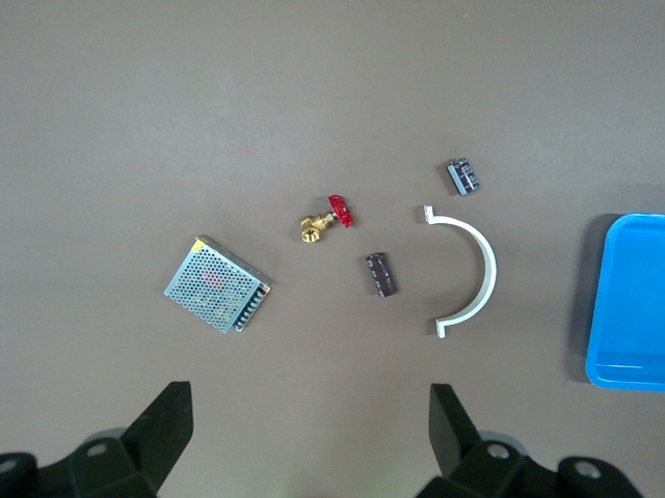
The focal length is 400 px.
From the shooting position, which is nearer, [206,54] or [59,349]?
[206,54]

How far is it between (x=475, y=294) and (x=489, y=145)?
221 mm

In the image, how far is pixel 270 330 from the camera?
63.4cm

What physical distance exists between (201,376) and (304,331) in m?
0.188

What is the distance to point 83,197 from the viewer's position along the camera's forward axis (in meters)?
0.607

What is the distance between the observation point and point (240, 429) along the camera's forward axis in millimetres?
665

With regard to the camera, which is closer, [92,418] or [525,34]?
[525,34]

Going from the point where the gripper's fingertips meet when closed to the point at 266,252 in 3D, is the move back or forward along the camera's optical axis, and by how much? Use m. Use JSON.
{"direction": "forward", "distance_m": 0.449}

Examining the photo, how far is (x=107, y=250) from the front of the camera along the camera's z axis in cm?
62.0

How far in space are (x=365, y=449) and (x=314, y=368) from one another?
0.544ft

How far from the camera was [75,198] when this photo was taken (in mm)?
607

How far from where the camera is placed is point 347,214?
0.563 metres

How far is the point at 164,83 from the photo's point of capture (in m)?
0.575

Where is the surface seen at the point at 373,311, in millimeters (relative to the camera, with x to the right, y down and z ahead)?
(58, 90, 624)

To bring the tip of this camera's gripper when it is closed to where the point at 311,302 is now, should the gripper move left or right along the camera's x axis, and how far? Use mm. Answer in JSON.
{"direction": "left", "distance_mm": 28}

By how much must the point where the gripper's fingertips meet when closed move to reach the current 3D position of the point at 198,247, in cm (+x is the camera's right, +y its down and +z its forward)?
(-18.6, -7.1, 41.4)

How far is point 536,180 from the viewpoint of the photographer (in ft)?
1.915

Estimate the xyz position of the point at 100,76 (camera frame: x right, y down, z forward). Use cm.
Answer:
(-34.0, -25.6, 57.6)

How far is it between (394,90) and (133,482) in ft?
1.879

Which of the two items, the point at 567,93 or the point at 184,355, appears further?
the point at 184,355

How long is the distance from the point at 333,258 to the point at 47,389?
525mm

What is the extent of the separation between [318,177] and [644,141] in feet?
1.541

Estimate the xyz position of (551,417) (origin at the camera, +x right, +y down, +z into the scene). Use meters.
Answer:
(0.348, 0.266, 0.646)

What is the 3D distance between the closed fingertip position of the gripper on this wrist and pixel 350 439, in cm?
55.7

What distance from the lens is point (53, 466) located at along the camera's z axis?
0.351 feet
